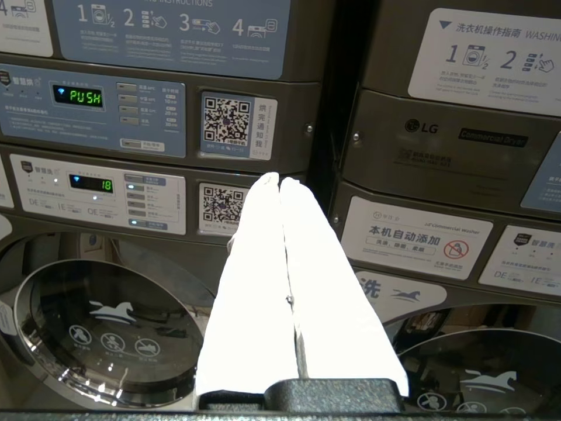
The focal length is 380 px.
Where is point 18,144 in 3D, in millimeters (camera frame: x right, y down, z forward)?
(-389, -98, 539)

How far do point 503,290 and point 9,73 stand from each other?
0.767 meters

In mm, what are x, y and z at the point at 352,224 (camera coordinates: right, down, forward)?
(103, 20, 583)

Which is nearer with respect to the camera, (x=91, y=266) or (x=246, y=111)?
(x=246, y=111)

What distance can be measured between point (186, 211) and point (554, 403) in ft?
2.476

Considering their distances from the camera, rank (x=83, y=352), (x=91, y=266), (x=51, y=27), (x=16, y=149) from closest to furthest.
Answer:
(x=51, y=27) → (x=16, y=149) → (x=91, y=266) → (x=83, y=352)

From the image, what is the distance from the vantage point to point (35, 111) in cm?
50.9

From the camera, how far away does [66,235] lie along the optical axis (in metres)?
0.626

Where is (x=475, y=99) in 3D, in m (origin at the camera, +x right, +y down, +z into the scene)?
(0.223, -0.128, 0.470)

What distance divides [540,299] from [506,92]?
33.1 cm

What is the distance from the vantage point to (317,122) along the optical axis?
55.2cm

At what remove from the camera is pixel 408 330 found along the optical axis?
68.1cm

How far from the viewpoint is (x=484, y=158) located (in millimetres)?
504

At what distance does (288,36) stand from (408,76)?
0.485 ft

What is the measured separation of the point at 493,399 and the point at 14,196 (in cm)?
93.0

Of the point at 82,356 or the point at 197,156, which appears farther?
the point at 82,356

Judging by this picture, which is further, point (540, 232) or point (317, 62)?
point (540, 232)

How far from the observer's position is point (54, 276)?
70.3 cm

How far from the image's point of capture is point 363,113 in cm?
51.1

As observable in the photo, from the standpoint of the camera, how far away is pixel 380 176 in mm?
535

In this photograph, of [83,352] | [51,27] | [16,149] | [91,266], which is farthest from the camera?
[83,352]

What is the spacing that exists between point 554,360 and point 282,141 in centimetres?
60.2

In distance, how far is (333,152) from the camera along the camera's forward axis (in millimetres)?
577
